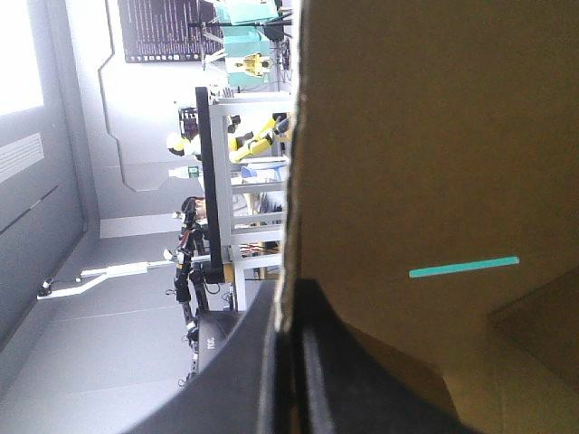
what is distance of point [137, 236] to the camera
Around 537.8 centimetres.
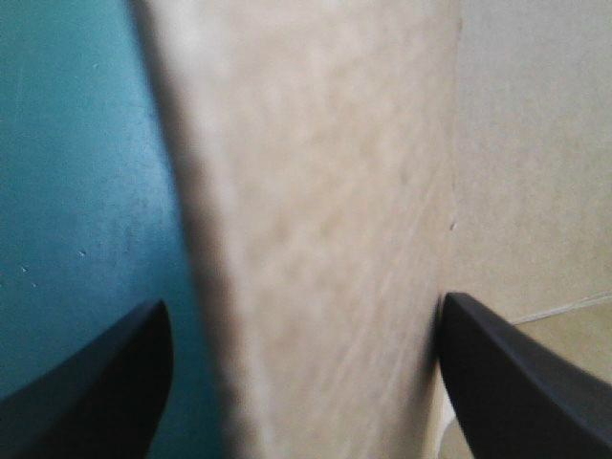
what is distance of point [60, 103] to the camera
Around 29.7 centimetres.
